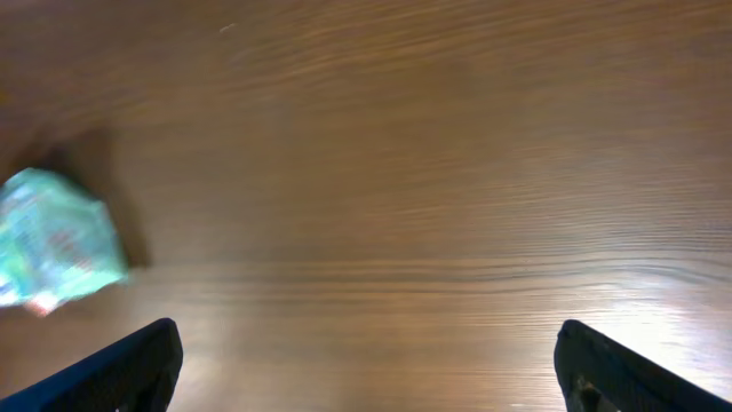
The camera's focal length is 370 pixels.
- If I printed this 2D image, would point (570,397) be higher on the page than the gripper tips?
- No.
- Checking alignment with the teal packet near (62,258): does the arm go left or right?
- Left.
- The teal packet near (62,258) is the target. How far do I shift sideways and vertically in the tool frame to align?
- 247 mm to the left, 93 mm down.
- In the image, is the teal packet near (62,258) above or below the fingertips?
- Above.
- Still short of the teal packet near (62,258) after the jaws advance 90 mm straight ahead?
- Yes.
